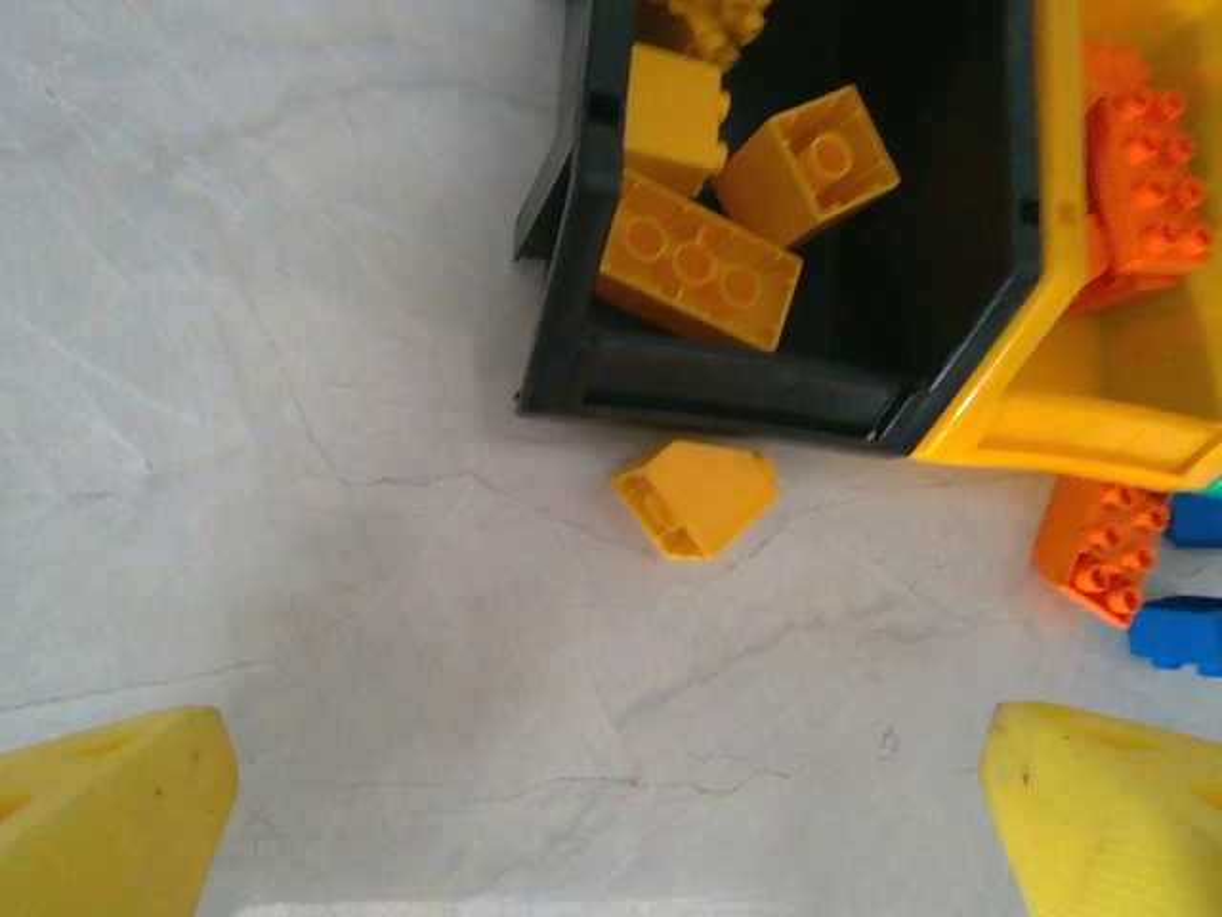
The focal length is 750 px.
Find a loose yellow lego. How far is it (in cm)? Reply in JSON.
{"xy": [694, 497], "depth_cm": 20.2}
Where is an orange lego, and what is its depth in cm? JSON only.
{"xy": [1100, 547], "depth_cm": 25.5}
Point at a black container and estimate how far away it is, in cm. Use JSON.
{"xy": [707, 379], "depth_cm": 19.7}
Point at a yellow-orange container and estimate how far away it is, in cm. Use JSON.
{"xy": [1070, 430], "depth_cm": 22.9}
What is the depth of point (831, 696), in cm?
24.2
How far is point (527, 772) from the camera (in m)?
0.211
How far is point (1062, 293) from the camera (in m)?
0.186
